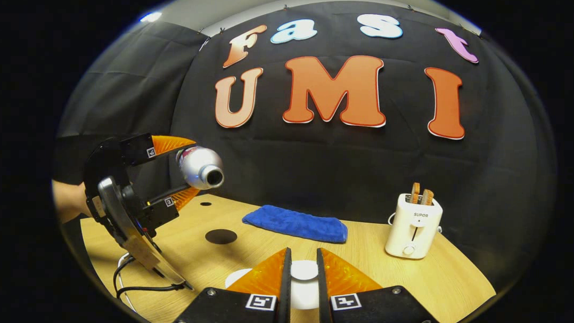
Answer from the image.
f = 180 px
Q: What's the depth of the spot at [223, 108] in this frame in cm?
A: 72.8 centimetres
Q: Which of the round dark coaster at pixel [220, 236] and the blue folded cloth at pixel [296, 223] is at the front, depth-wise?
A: the round dark coaster
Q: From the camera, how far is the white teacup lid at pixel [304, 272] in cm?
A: 9.8 centimetres
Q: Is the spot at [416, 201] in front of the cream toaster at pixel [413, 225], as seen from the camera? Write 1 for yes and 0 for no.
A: 0
